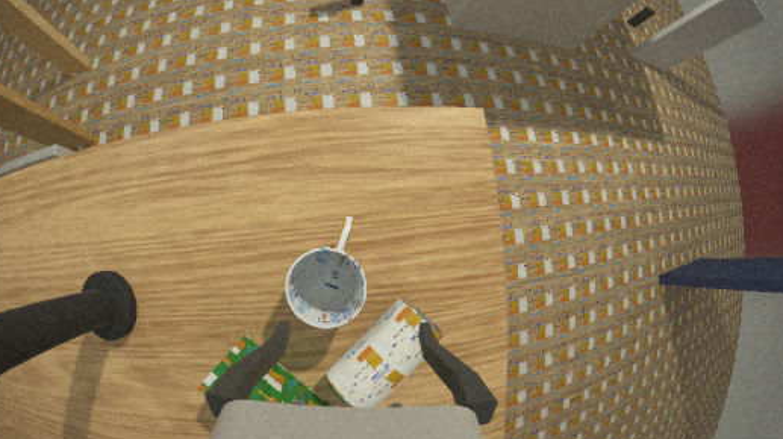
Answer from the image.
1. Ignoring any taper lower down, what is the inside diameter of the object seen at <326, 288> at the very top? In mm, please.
About 70 mm.
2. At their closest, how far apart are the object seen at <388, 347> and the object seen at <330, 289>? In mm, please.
About 30 mm.
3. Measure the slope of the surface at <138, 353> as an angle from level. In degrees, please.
About 0°.
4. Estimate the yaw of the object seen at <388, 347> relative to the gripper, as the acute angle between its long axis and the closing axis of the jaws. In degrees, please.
About 47°.
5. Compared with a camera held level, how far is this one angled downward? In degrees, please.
About 78°.
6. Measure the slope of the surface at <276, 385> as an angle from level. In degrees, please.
About 90°.
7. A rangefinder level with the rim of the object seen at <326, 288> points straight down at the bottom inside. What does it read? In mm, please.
About 68 mm.
